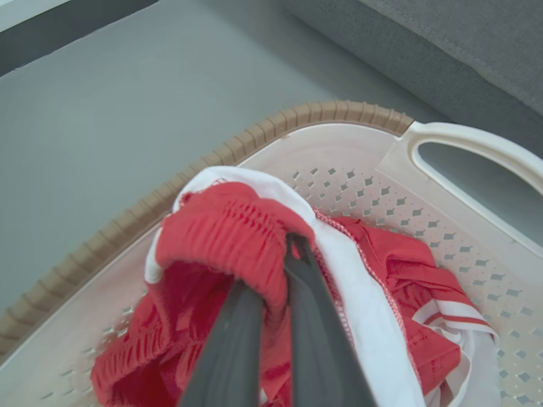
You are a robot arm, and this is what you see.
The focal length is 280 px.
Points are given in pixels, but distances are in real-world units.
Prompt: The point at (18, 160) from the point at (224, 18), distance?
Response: Straight line: 307 mm.

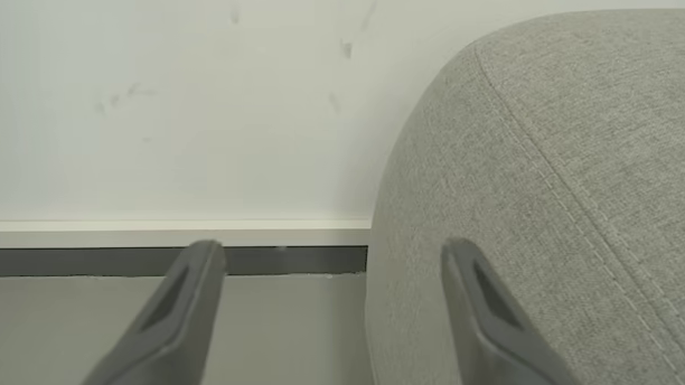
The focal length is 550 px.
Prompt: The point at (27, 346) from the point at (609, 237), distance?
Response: Straight line: 501 mm.

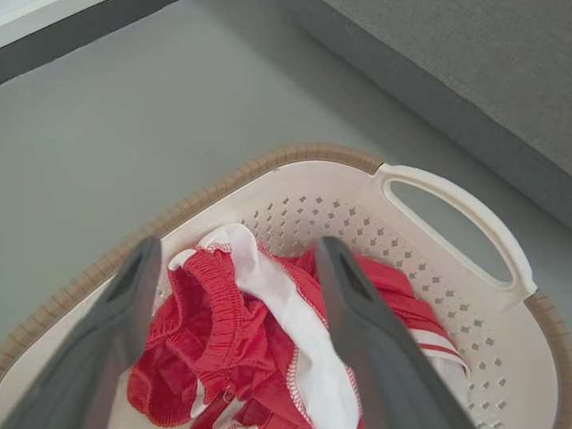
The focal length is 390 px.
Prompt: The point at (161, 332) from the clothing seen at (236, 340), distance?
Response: Straight line: 57 mm.

